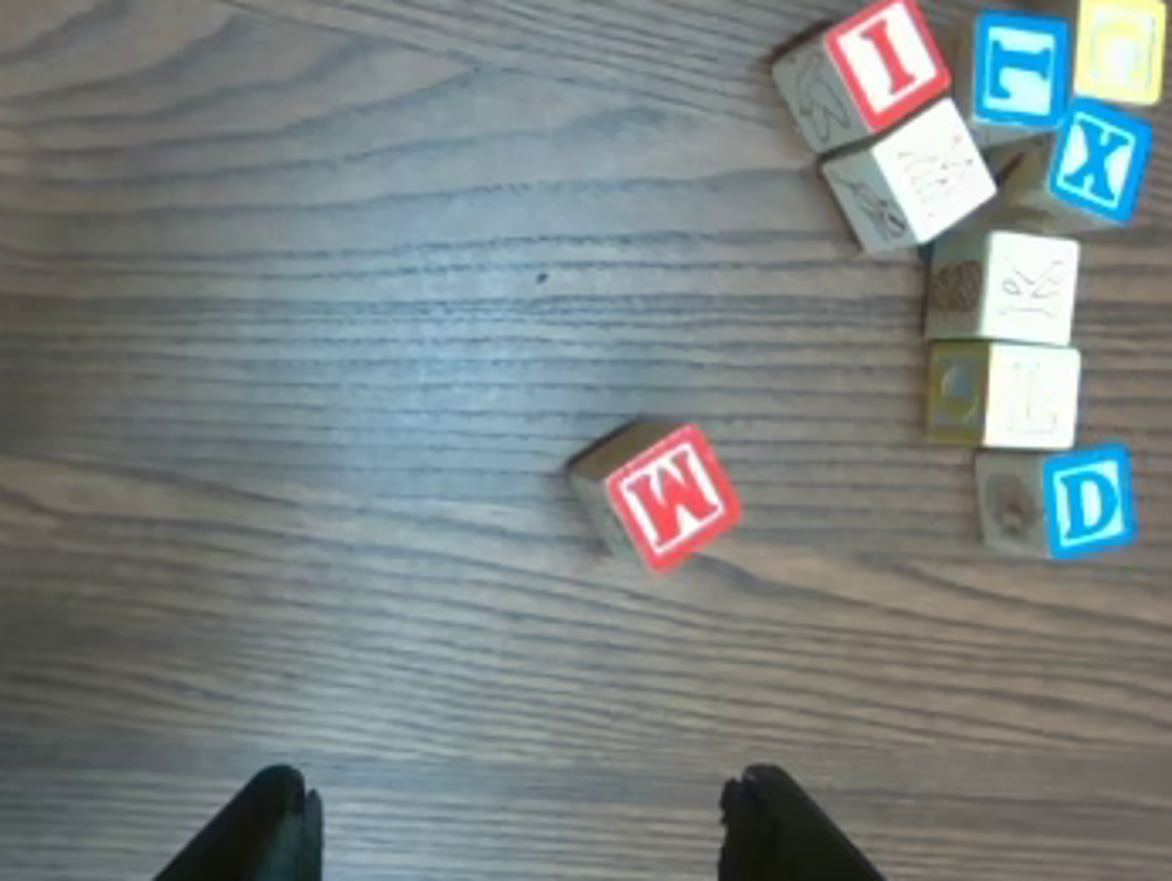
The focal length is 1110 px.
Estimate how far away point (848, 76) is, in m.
0.292
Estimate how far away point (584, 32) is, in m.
0.306
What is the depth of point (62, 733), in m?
0.285
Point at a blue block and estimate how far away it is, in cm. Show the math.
Pixel: (1099, 160)
Edge pixels: (1084, 209), (1116, 112)
Span in the image = √((1116 - 1084)² + (209 - 112)²) = 102 px
Physical span ≈ 2.9 cm
Distance from the camera = focal length × physical span / span in the image = 1110 × 2.9 / 102 = 31.6 cm
